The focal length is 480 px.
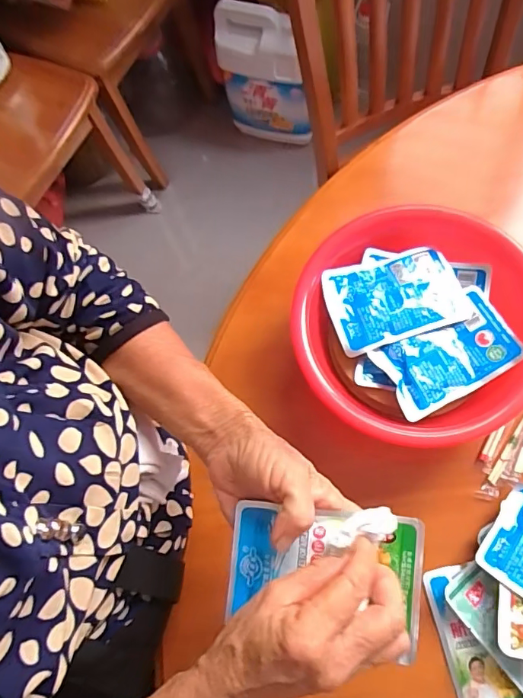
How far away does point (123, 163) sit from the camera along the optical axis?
1345mm

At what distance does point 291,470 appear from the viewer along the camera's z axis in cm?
30.1

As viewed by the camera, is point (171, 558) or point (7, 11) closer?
point (171, 558)

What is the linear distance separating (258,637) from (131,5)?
53.33 inches

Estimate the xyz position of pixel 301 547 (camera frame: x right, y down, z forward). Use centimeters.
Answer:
(3.0, 13.4, 31.2)

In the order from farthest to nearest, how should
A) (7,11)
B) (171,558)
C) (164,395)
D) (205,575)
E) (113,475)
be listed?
(7,11) > (205,575) > (171,558) > (164,395) > (113,475)

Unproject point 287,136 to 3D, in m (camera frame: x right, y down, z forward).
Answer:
(0.099, -0.630, 1.490)

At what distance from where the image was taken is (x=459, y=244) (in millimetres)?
457

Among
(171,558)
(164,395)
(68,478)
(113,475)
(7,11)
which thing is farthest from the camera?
(7,11)

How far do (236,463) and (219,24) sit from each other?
4.415 ft

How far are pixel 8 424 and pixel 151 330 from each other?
125 millimetres

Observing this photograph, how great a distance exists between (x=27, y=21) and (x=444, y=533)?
4.419 ft

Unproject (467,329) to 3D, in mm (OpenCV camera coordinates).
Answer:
(200, -16, 435)

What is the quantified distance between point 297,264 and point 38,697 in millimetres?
424

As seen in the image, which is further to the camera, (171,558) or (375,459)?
(375,459)

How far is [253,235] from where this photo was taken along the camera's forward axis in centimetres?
159.5

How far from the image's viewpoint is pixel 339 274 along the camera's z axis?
1.541 ft

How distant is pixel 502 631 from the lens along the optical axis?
0.353 metres

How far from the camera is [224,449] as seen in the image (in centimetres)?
33.4

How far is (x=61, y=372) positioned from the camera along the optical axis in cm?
34.0

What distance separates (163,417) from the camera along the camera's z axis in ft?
1.186

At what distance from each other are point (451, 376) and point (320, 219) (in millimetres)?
254

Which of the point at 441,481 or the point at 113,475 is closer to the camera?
the point at 113,475
